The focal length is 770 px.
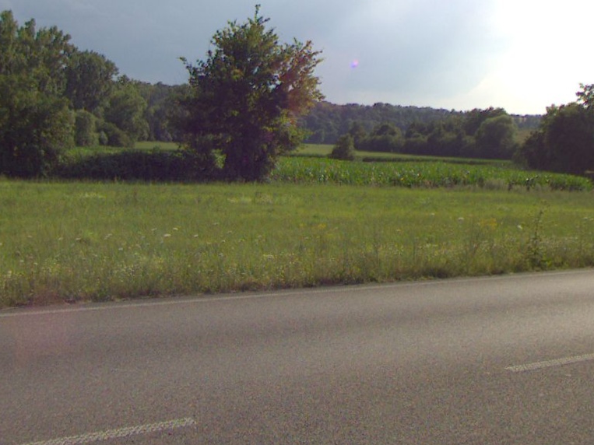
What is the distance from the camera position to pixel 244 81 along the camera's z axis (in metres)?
40.0

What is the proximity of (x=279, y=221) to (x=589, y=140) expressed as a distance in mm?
65392

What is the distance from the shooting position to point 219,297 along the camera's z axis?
876 centimetres

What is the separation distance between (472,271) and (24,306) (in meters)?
6.89

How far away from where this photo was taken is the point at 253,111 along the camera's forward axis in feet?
143

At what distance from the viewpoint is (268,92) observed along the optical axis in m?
41.4

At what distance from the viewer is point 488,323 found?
26.4ft

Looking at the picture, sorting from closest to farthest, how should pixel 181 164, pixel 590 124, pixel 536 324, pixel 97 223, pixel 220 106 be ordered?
pixel 536 324
pixel 97 223
pixel 181 164
pixel 220 106
pixel 590 124

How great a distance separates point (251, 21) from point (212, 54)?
2655 millimetres

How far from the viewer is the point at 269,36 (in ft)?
140

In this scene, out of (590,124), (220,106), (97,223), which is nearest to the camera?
(97,223)

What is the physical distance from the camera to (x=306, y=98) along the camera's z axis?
41295 millimetres

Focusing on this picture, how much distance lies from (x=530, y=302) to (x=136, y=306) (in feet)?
14.8

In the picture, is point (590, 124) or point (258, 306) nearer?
point (258, 306)

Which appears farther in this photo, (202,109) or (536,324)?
(202,109)

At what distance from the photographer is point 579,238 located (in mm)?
15530

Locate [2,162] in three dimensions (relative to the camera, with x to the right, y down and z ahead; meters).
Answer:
(-14.67, -2.83, 36.74)

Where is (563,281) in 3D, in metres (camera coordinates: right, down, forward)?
(3.67, 0.78, 11.22)

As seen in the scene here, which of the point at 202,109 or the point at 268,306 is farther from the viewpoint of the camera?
the point at 202,109

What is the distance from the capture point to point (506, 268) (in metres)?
12.4

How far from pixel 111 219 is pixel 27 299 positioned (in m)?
7.03

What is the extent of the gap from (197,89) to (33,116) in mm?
8788

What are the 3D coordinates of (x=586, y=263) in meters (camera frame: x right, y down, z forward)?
(4.86, 0.64, 13.67)
